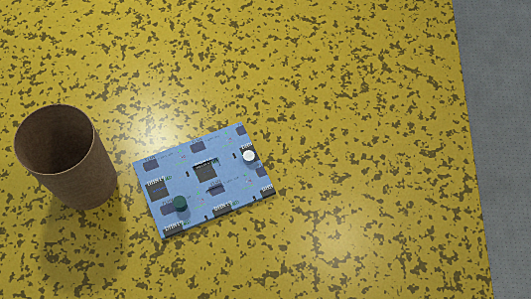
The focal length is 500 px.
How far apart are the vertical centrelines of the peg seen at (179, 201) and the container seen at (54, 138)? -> 13 cm
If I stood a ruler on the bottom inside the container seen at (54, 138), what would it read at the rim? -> 12 cm
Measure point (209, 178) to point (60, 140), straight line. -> 19 cm
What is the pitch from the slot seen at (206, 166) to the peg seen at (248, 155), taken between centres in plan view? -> 6 cm
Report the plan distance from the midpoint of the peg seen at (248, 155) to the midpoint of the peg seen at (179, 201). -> 11 cm
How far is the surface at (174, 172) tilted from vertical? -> 90°
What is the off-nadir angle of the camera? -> 27°
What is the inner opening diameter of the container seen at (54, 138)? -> 8 cm
